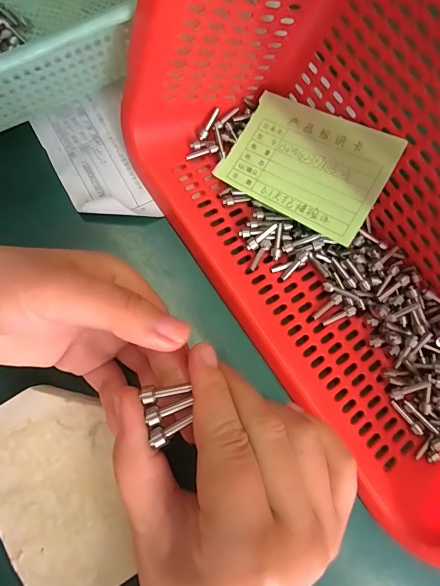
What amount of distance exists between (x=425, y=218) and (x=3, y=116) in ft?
0.854

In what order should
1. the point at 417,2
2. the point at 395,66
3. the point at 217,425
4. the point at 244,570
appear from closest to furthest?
the point at 244,570
the point at 217,425
the point at 417,2
the point at 395,66

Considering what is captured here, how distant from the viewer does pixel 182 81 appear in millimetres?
228

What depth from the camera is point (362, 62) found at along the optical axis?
213 millimetres

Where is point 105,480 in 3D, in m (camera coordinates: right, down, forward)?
(-0.062, 0.101, 0.217)

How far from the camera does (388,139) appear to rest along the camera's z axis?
8.62 inches

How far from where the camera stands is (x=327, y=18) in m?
0.216

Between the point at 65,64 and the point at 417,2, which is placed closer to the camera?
the point at 417,2

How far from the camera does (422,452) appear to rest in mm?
223

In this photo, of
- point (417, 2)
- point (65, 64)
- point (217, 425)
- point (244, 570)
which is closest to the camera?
point (244, 570)

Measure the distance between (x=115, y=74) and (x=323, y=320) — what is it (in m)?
0.212

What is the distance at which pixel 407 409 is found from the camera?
9.02 inches

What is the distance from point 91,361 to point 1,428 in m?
0.065

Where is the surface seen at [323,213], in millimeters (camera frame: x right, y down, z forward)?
(62, -48, 235)

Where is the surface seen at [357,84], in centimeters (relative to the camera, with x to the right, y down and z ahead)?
(7.8, -11.9, 22.1)

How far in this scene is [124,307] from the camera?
0.154 meters

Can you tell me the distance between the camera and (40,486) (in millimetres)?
216

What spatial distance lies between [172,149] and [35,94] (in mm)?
88

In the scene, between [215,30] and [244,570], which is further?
[215,30]

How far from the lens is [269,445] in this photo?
0.149 meters

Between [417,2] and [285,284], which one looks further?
[285,284]

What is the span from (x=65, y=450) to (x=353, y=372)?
0.169 m

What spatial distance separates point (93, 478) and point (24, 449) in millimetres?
41
